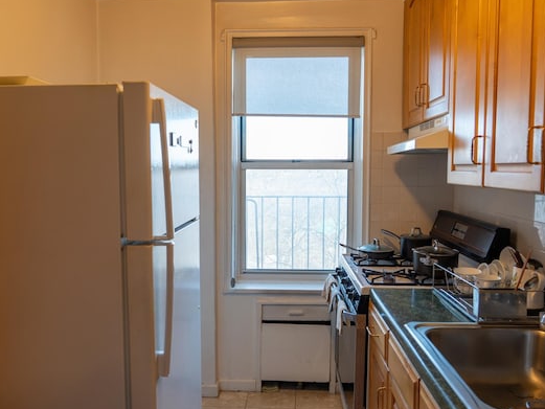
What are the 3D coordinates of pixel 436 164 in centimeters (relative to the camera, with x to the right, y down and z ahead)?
(103, -25, 261)

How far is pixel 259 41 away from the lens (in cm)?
261

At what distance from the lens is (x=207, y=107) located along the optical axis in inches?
100

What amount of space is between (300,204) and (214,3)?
55.6 inches

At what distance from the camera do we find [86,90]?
1.25m

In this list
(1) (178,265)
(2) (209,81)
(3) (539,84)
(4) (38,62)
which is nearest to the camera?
(3) (539,84)

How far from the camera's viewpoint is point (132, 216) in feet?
4.20

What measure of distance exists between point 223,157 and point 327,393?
5.55 ft

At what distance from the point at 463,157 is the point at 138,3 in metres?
2.11

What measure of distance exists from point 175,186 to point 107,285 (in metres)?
0.41

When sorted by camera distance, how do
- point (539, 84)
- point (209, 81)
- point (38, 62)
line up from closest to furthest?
point (539, 84)
point (38, 62)
point (209, 81)

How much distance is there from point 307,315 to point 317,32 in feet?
5.94

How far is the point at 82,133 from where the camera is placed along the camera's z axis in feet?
4.15

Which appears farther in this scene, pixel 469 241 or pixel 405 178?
pixel 405 178

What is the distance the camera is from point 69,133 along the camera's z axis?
1.27 metres

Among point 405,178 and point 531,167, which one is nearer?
point 531,167

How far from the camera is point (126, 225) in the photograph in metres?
1.29

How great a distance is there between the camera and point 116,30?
2574 mm

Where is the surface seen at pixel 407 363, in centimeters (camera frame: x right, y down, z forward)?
(43, 51, 132)

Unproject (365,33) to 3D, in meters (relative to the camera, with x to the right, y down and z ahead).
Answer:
(0.58, -1.06, 2.57)

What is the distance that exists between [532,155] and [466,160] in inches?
18.4

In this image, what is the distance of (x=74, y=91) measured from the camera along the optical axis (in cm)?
126

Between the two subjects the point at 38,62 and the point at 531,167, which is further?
the point at 38,62
